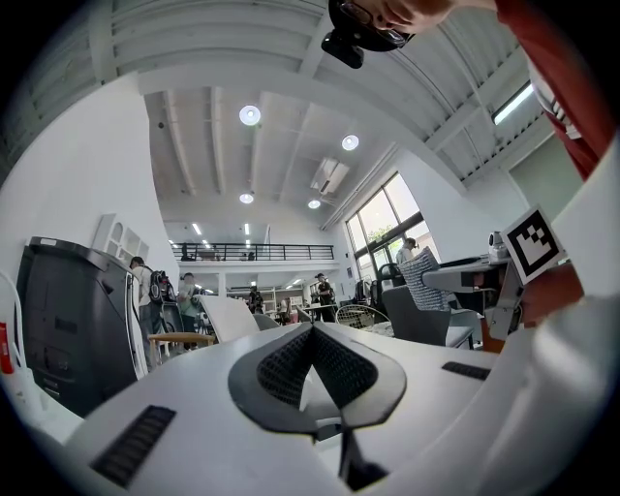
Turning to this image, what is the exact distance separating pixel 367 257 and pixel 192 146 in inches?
297.22

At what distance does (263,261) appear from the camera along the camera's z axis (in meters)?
5.532

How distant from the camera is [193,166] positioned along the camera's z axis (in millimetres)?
4259

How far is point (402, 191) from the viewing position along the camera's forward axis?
3848 mm

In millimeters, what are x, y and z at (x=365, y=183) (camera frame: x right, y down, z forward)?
(1982, -2305, 4589)

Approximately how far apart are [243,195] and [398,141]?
4.788 metres

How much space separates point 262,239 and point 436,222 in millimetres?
6612

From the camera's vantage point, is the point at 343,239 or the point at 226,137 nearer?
the point at 226,137

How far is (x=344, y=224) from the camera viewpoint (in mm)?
6305

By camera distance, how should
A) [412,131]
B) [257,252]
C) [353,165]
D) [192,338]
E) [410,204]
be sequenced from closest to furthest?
1. [192,338]
2. [412,131]
3. [410,204]
4. [353,165]
5. [257,252]

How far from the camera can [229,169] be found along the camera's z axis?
15.934 ft

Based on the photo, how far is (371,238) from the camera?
5.281m

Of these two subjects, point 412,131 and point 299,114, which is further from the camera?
point 299,114

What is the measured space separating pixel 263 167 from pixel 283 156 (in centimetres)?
88.0

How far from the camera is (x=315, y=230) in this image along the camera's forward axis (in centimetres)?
688.8

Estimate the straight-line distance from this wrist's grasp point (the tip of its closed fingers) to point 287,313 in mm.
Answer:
4967

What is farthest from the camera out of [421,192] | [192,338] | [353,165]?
[353,165]

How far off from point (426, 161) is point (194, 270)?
6821mm

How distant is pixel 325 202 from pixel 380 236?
3.057m

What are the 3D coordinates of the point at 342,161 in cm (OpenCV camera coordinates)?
(125.7, -326.0, 479.0)

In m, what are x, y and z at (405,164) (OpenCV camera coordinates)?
(2.762, -2.455, 3.360)

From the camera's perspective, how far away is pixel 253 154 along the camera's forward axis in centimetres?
426.8

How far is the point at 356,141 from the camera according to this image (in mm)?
3381

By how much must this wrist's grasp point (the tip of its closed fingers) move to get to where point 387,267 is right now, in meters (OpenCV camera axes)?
(0.839, 0.132, 1.346)

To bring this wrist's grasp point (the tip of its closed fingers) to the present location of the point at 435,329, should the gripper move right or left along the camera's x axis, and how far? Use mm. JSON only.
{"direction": "right", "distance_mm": 627}

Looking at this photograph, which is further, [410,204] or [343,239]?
[343,239]

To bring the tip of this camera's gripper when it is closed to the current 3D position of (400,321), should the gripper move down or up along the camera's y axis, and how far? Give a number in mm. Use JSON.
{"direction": "down", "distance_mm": 378}
